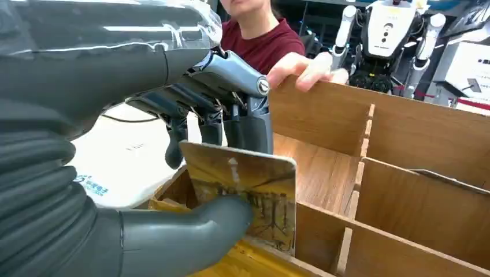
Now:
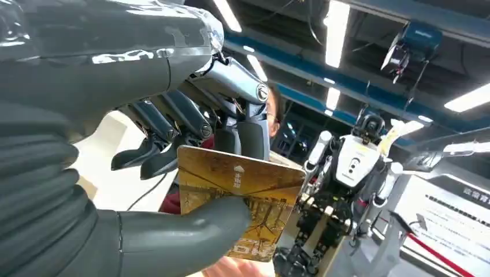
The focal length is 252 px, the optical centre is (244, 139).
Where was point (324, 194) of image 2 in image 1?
[359, 74]
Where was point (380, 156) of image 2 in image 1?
[416, 13]
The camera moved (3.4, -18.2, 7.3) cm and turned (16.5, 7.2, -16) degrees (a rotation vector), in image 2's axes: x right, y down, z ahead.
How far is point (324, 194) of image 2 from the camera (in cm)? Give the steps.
Match in image 1: (359, 74)
Lens distortion: small
Without the rotation = (359, 74) rotated by (-16.5, -7.2, 16) degrees = (324, 176)
Shift in y = 176 - 194 = -18 px
Pixels from centre = 176 - 139 = 37 px
Depth = (focal length * move down - pixels from centre * move ahead) / shift = (252 * (-18.2) - 37 * 7.3) / (-18) = (-4586.4 - 270.1) / (-18) = -4856.5 / (-18) = 269.8 cm
